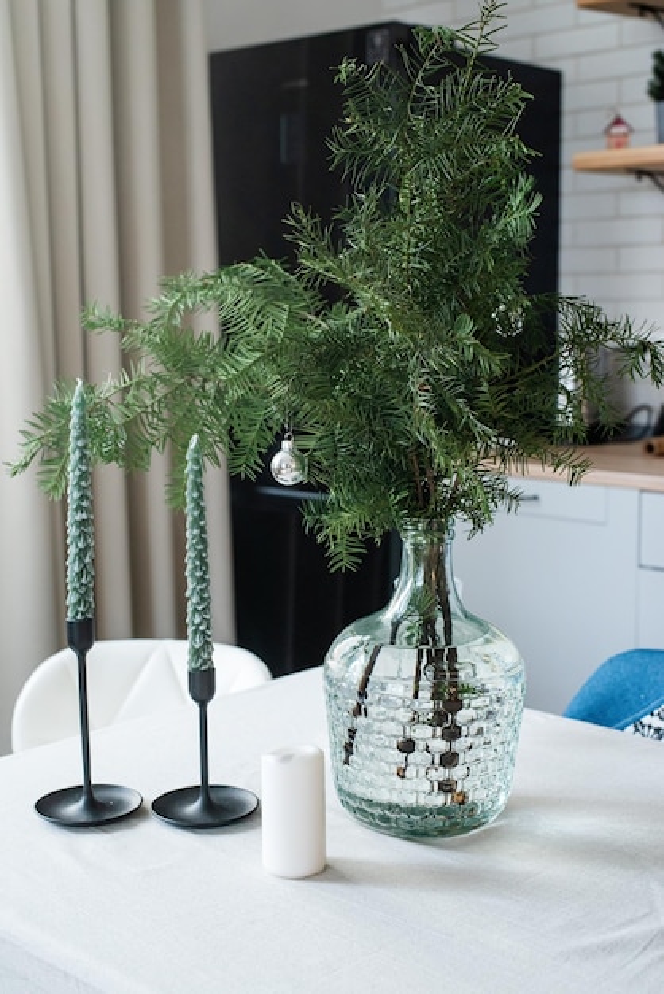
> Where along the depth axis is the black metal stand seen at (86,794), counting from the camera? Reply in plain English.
Estimated at 202 cm.
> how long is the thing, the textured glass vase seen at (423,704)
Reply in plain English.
It's 29 cm long.
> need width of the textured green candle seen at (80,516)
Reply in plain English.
About 2 cm, judging by the image.
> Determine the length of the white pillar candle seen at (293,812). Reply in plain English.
close to 11 cm
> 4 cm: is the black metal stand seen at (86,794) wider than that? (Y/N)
Y
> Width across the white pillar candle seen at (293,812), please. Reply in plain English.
I'd put it at 5 cm.
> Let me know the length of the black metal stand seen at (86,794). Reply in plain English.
20 cm.
